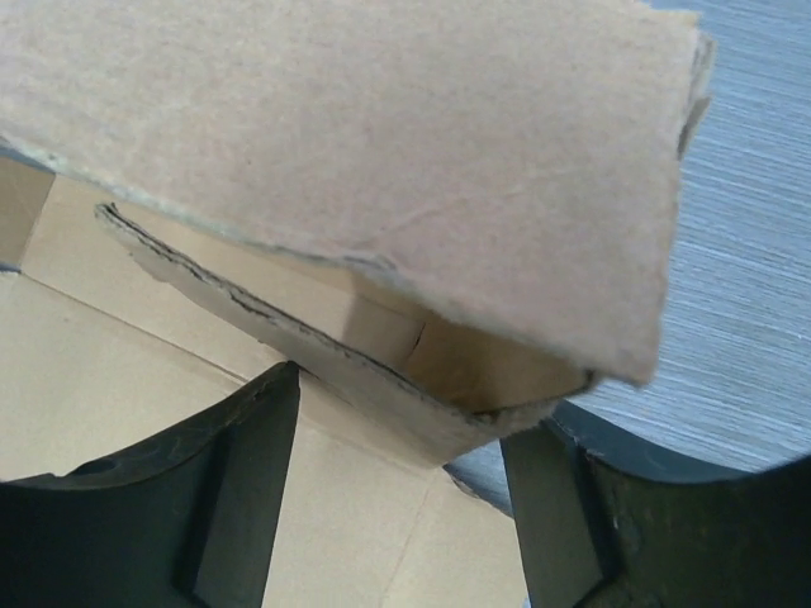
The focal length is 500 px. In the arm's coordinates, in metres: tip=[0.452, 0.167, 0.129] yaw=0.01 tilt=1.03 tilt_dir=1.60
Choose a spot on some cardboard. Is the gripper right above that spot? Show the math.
Cardboard: pixel (103, 342)
Going straight down, the gripper lands at: (400, 376)
Error right in the image ≈ -0.160 m
Error up in the image ≈ 0.018 m
Image right, in the arm's axes = (cos(yaw), sin(yaw)) = (cos(0.01), sin(0.01)) = (1.000, 0.010)
Image up, in the arm's axes = (-sin(yaw), cos(yaw)) = (-0.010, 1.000)
Move = error right × image right + error up × image up = -0.160 × (1.000, 0.010) + 0.018 × (-0.010, 1.000) = (-0.160, 0.016) m
Goal = tip + move = (0.452, 0.167) + (-0.160, 0.016) = (0.292, 0.183) m
Distance to move = √((-0.160)² + 0.016²) = 0.161 m
Lined up (within 0.02 m)? 0.161 ≥ 0.02, so no
